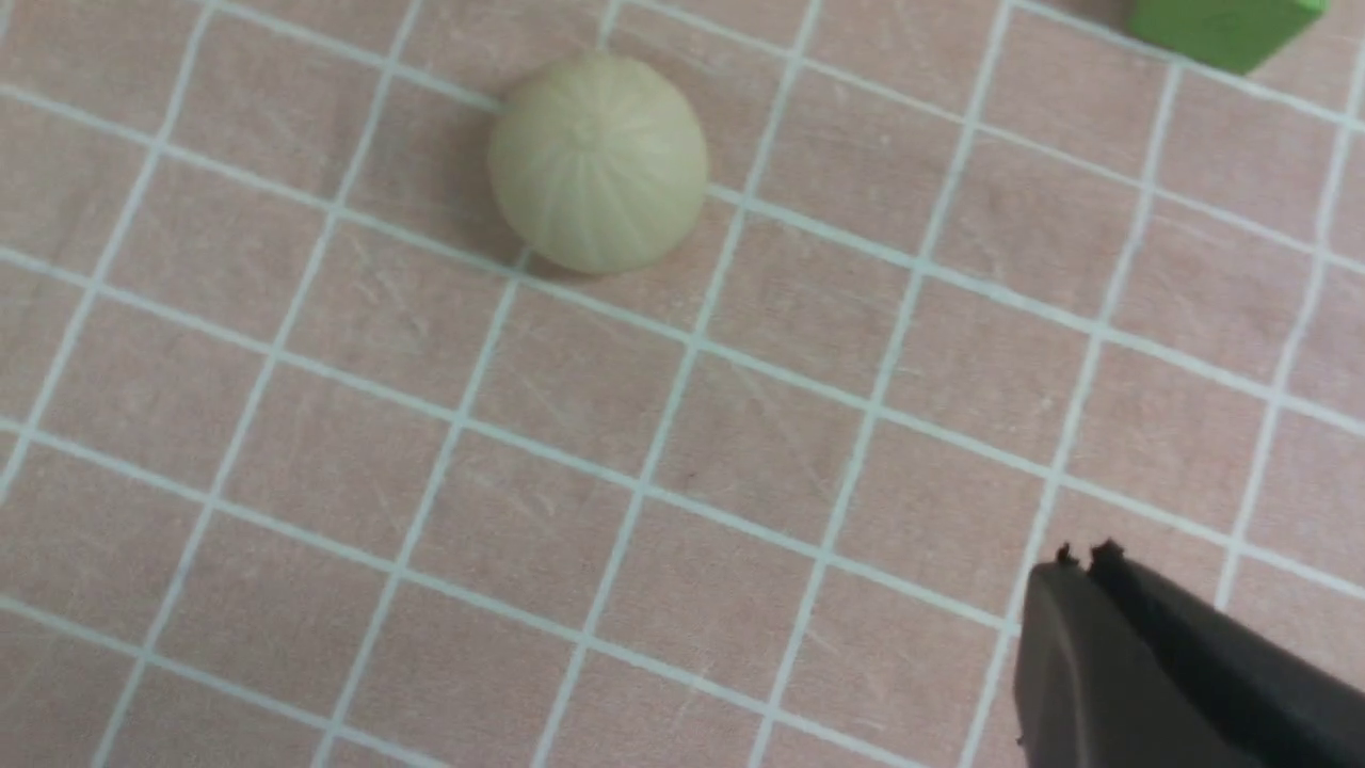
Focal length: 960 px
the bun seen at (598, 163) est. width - 5.2 centimetres
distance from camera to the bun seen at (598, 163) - 21.7 centimetres
